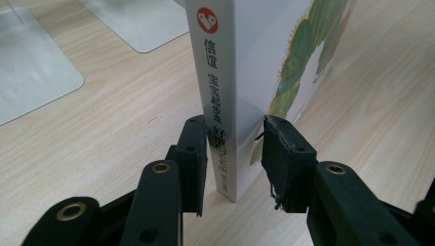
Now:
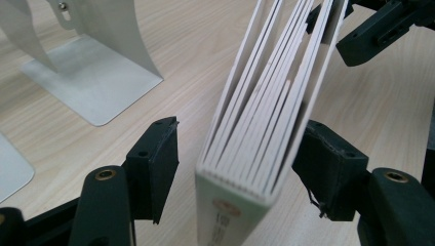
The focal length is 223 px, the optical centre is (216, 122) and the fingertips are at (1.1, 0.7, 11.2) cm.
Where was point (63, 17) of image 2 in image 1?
out of view
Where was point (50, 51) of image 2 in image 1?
out of view
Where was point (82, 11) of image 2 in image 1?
out of view
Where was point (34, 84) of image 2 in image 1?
[86, 10]
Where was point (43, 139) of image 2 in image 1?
[93, 56]
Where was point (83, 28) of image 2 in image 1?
out of view
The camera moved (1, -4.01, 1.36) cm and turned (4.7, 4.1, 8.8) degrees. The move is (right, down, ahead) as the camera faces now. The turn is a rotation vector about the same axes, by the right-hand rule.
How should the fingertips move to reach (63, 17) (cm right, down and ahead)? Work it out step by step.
Same point in image 1: out of view, so can't triangulate
Depth ≈ 25.4 cm
Right of the camera ≈ -17.7 cm
Down from the camera ≈ -12.1 cm
Offset = (right, down, depth) - fingertips = (-17.7, -12.1, 25.4) - (1.1, 0.7, 11.2) = (-18.8, -12.8, 14.2) cm
Between the fingers? no
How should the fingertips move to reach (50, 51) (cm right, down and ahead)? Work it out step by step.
Same point in image 1: out of view, so can't triangulate
Depth ≈ 25.6 cm
Right of the camera ≈ -19.3 cm
Down from the camera ≈ -8.3 cm
Offset = (right, down, depth) - fingertips = (-19.3, -8.3, 25.6) - (1.1, 0.7, 11.2) = (-20.4, -9.0, 14.4) cm
Between the fingers? no
